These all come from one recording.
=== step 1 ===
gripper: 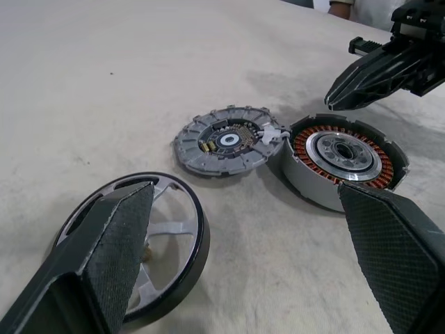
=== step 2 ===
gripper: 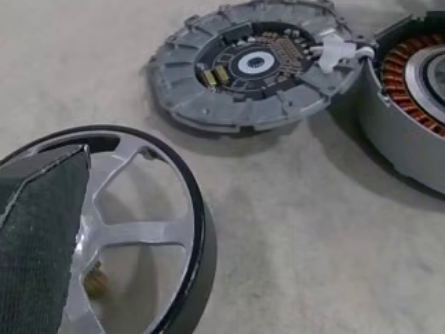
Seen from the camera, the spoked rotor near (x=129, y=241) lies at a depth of 7 inches.
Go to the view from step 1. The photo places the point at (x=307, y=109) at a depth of 12 inches.
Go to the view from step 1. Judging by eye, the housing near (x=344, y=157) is 8 inches from the camera.
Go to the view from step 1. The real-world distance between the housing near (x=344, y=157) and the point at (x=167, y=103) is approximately 7 inches.
